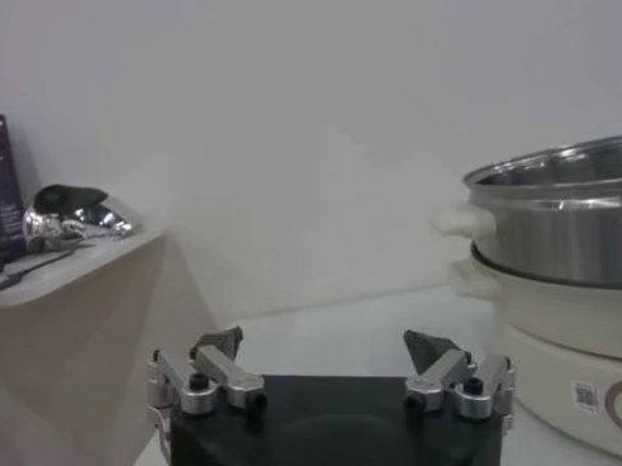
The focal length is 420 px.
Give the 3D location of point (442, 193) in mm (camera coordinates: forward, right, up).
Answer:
(708, 224, 68)

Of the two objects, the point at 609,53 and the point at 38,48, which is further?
the point at 38,48

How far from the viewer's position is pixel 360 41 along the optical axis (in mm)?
680

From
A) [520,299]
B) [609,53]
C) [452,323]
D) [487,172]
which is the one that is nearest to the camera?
[520,299]

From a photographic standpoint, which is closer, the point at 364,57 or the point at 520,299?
the point at 520,299

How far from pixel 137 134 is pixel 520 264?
0.668 m

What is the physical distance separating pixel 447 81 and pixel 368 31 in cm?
15.4

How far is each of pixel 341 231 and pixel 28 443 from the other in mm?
846

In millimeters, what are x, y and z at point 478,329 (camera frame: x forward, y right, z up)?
(557, 224, -130)

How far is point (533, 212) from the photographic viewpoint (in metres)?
0.304

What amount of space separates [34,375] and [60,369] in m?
0.064

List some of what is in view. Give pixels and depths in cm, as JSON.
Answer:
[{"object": "steamer", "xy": [611, 190], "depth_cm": 26.1}]

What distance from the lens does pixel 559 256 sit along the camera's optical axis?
0.297 m

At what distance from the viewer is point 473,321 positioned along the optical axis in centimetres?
58.4

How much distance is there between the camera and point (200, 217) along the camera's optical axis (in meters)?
0.762

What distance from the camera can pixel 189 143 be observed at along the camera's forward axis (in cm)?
74.1

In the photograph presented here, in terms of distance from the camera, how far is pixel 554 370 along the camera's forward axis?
1.100ft

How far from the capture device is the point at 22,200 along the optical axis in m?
0.758
